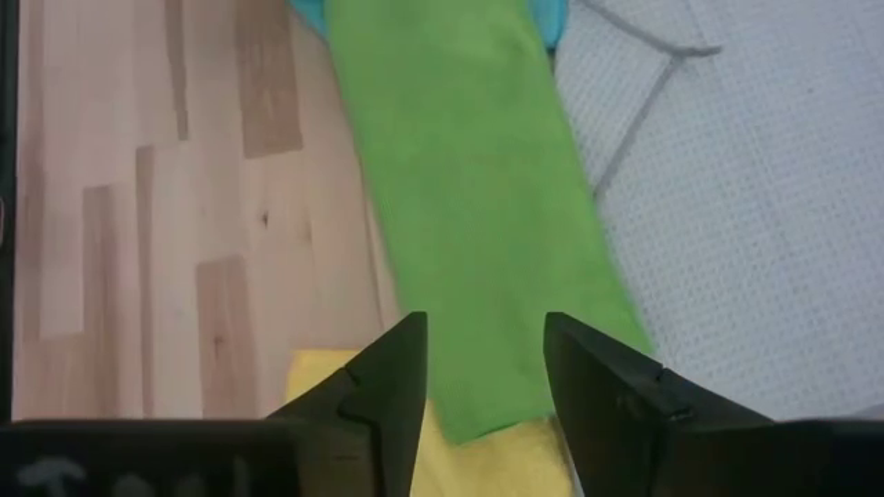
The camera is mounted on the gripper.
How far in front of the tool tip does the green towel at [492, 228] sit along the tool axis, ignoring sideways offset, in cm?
18.9 centimetres ahead.

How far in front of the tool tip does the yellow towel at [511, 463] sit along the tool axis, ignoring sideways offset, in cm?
12.0 centimetres ahead.

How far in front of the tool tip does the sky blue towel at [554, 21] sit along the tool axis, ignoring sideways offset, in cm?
27.6 centimetres ahead.

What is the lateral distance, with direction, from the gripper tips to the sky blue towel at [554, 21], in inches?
Best guess: 2.8 inches to the right.

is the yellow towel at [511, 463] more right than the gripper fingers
Yes.

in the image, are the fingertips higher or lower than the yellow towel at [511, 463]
In the image, the fingertips appear higher than the yellow towel at [511, 463].

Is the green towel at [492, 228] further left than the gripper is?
No.

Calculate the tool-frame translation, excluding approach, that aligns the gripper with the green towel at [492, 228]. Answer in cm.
Move 2.1 centimetres to the right and 3.5 centimetres down.

